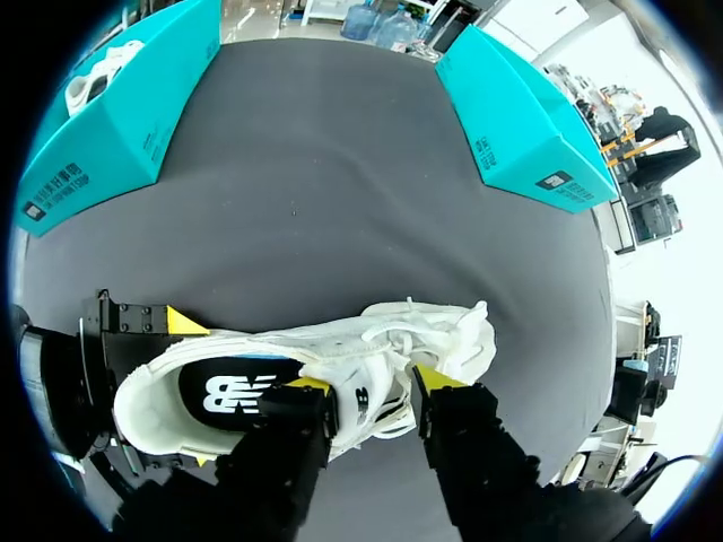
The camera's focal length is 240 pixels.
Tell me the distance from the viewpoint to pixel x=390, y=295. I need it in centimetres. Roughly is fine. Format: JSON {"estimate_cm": 22}
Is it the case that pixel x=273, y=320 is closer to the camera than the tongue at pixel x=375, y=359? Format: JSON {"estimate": false}
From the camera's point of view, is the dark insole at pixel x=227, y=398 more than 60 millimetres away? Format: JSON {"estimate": true}
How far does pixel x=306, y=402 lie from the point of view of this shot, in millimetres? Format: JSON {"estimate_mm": 79}
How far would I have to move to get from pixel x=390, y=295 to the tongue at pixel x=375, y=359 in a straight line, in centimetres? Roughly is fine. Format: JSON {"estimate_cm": 10}
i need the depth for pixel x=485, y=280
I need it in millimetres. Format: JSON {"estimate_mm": 268}
